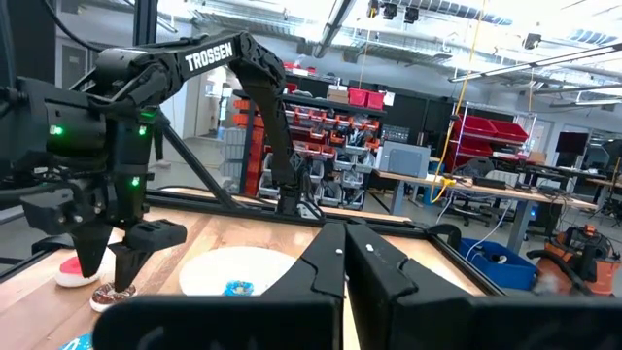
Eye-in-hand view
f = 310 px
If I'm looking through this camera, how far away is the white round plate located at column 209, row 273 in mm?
479

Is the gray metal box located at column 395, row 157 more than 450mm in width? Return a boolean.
False

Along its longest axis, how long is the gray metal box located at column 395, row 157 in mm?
362

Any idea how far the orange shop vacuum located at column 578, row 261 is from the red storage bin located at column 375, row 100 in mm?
1845

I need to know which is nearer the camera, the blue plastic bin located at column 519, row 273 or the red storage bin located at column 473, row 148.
blue plastic bin

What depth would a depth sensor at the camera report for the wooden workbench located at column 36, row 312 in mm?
355

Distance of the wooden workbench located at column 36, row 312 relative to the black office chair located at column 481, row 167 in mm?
3039

